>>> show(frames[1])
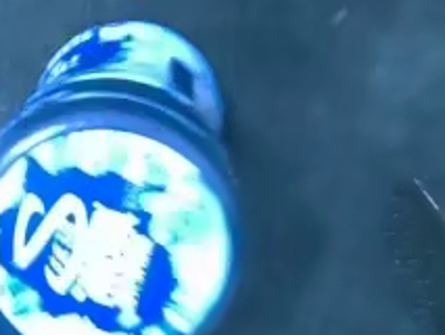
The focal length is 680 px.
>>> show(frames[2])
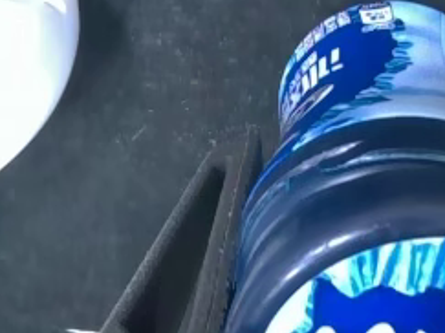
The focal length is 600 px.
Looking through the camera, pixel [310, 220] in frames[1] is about 19.4 cm away.
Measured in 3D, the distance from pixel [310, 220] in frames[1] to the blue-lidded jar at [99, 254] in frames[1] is 9.6 cm.
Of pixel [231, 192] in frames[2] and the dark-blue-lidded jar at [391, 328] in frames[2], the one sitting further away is pixel [231, 192] in frames[2].
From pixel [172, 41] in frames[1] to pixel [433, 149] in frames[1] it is 7.3 cm.
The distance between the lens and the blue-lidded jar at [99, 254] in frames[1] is 10.8 cm.
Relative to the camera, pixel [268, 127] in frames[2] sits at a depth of 14.0 cm.
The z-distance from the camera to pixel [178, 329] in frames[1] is 11.3 cm.
